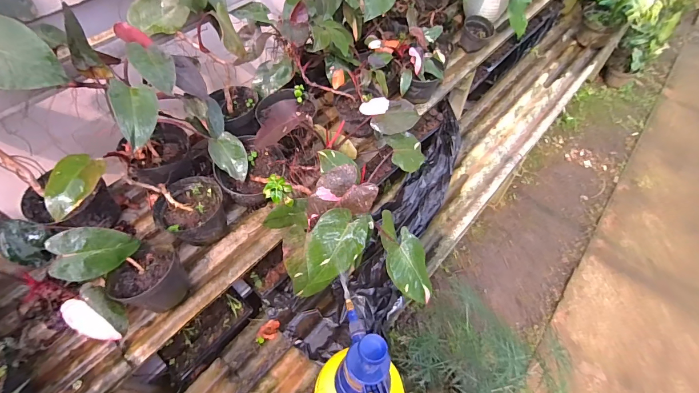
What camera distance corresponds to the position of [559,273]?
5.480ft

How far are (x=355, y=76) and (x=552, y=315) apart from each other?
4.424 feet

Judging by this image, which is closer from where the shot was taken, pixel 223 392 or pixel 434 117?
pixel 223 392

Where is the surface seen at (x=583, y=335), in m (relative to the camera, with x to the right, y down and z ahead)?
(1.000, 0.593, 1.504)

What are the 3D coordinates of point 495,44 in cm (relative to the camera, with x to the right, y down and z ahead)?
(64.8, -67.3, 156.6)

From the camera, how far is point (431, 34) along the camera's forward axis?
128.7 centimetres

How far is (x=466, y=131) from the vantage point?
1.665 metres

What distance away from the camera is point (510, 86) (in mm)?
1950

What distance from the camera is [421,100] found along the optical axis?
4.317 feet

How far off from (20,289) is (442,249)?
1.272m

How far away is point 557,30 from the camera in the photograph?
232.4 cm

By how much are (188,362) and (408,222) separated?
2.867 feet

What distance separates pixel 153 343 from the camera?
0.845 m

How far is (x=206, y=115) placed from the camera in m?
0.956

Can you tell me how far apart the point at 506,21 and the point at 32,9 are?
1.774m

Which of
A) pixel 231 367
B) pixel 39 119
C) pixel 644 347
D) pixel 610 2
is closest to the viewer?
pixel 231 367

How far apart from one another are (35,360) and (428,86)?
1.373 m

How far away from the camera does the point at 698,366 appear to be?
53.39 inches

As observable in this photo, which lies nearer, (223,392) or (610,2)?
(223,392)

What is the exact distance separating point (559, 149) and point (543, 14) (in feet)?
2.966

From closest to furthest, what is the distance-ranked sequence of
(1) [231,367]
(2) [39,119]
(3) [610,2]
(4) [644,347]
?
1. (1) [231,367]
2. (2) [39,119]
3. (4) [644,347]
4. (3) [610,2]

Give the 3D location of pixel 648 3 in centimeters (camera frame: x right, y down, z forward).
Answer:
(171.6, -110.6, 202.4)
